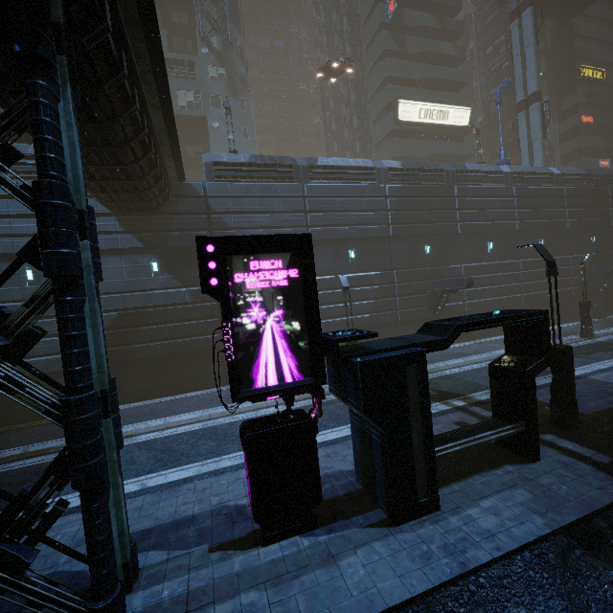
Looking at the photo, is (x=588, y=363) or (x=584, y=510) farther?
(x=588, y=363)

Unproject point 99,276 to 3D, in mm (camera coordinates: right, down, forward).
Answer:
(-3602, -524, 5324)

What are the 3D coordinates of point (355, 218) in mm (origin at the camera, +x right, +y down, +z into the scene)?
(3312, -5884, 20578)

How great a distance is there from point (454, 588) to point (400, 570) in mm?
827

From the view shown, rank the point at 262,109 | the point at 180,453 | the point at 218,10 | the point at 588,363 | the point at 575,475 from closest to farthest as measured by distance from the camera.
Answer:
the point at 575,475, the point at 180,453, the point at 588,363, the point at 218,10, the point at 262,109

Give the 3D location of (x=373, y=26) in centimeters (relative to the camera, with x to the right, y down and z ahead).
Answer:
(781, -3288, 3597)

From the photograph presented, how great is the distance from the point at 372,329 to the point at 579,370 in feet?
35.5

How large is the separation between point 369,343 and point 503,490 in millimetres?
4375

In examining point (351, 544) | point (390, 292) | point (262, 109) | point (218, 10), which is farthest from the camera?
point (262, 109)

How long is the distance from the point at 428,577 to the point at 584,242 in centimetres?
3417

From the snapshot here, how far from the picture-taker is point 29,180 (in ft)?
49.6

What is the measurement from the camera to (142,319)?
54.6 feet

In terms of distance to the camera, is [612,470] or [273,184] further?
[273,184]

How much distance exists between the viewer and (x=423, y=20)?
36.2 m

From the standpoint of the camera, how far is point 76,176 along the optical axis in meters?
5.02

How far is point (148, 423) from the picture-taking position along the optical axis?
13.2m

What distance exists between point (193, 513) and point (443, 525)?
5467 millimetres

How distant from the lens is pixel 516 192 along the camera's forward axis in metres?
25.0

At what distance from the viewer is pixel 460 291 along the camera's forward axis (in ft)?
76.3

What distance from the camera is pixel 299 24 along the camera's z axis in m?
60.2

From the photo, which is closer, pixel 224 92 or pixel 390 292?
pixel 390 292

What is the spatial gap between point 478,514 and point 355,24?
172ft

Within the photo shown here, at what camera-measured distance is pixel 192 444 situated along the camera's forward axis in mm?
10750
